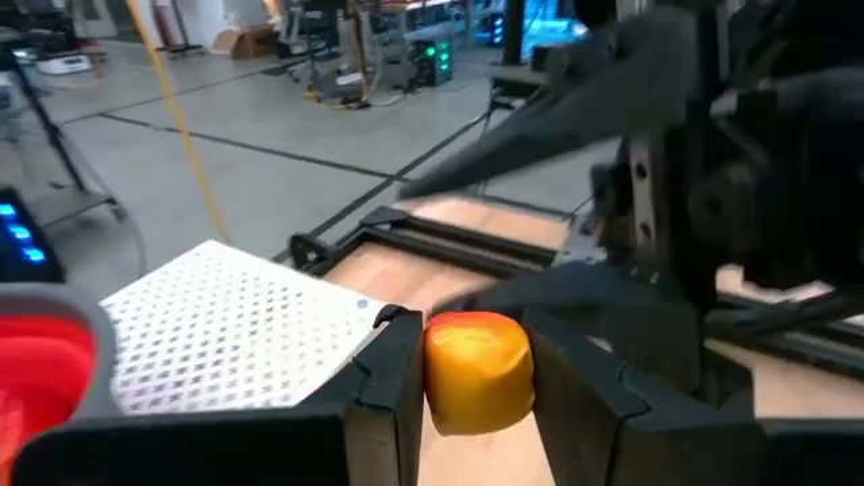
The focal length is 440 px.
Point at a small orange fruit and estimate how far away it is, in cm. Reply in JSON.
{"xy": [475, 371], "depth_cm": 9.0}
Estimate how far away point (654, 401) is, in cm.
6.2
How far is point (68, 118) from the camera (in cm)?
432.8
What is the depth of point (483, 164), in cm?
11.6
